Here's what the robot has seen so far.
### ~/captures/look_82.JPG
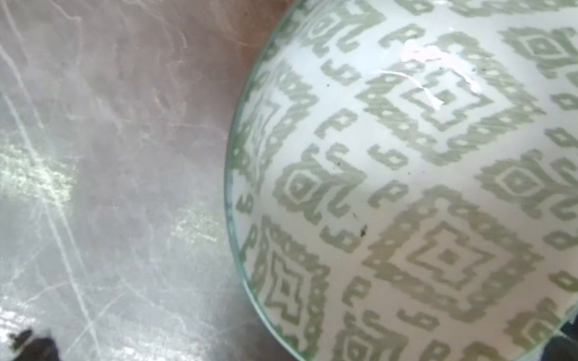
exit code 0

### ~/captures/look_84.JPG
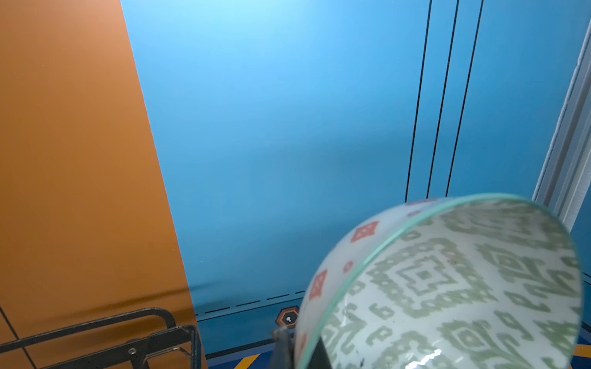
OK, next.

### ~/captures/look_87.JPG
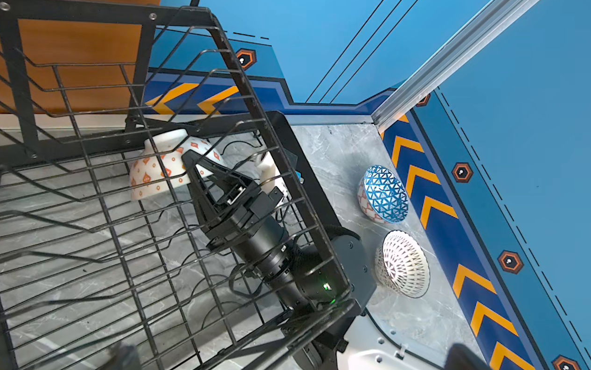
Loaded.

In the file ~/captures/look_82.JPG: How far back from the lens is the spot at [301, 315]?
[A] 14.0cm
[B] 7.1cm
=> A
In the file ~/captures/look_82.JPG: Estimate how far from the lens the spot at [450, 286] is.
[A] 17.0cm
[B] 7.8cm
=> A
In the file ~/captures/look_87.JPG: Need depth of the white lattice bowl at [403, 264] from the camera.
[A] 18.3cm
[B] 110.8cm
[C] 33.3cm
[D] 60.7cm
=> D
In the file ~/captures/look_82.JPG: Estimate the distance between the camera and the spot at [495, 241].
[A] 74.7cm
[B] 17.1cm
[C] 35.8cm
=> B
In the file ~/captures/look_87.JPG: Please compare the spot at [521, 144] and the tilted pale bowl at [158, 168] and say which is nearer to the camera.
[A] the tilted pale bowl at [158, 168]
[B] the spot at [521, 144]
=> A
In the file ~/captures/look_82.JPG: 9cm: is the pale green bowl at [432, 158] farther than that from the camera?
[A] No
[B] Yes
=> B
